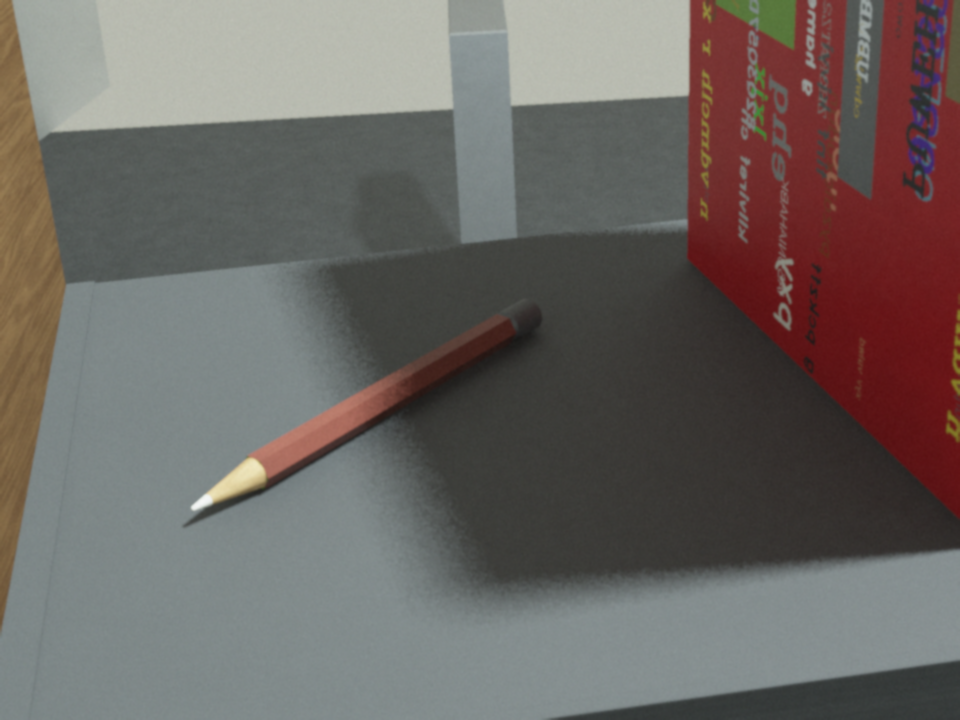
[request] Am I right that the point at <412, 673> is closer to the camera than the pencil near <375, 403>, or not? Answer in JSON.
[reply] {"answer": true}
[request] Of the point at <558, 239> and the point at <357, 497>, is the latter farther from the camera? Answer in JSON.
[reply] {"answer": false}
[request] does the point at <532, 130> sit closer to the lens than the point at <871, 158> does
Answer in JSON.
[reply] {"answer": false}
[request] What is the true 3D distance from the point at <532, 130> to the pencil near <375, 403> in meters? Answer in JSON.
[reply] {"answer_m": 4.518}
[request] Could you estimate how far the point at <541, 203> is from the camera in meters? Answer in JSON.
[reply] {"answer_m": 4.320}
